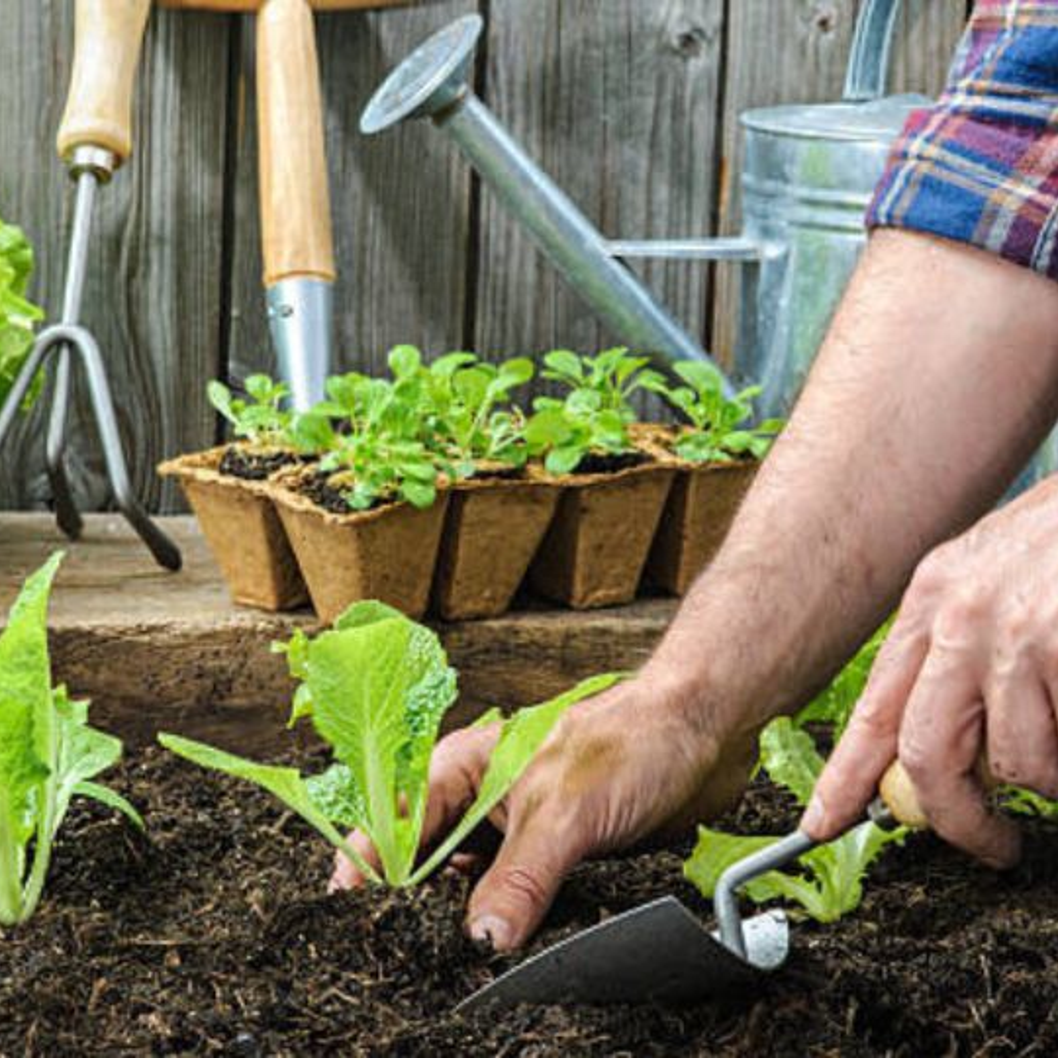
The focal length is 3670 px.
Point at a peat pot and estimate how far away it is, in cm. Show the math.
Location: (363, 551)
Edge pixels: (287, 535), (435, 567)
Span in pixels = √((435 − 287)² + (567 − 535)²) = 151 px
True span ≈ 6.2 cm
Depth = focal length × true span ÷ span in pixels = 3670 × 6.2 ÷ 151 = 150.7 cm
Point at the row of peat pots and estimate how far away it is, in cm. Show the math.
Location: (463, 531)
Edge pixels: (210, 543), (727, 526)
Span in pixels = √((727 − 210)² + (543 − 526)²) = 517 px
True span ≈ 21.6 cm
Depth = focal length × true span ÷ span in pixels = 3670 × 21.6 ÷ 517 = 153.3 cm
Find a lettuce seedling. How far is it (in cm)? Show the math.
Location: (384, 739)
Edge pixels: (157, 739), (616, 676)
Span in pixels = √((616 − 157)² + (739 − 676)²) = 463 px
True span ≈ 16.0 cm
Depth = focal length × true span ÷ span in pixels = 3670 × 16.0 ÷ 463 = 126.8 cm
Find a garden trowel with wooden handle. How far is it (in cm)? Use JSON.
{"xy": [763, 941], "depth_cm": 122.7}
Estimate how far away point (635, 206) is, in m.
1.825
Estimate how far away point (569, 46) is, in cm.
180.0
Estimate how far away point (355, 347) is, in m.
1.834
